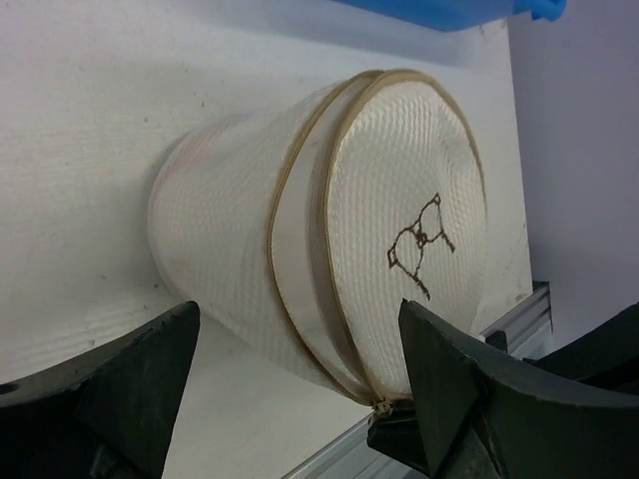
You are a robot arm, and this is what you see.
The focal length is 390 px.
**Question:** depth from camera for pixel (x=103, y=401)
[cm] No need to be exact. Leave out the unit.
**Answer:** 8

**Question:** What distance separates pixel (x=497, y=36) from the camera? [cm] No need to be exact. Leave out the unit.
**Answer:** 60

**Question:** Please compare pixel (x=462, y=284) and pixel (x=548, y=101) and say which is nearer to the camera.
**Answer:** pixel (x=462, y=284)

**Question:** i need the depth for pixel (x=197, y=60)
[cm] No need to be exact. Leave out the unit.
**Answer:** 28

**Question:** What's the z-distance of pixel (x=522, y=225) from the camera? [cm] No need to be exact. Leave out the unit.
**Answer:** 65

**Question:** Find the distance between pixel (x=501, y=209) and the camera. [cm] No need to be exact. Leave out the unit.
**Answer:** 60

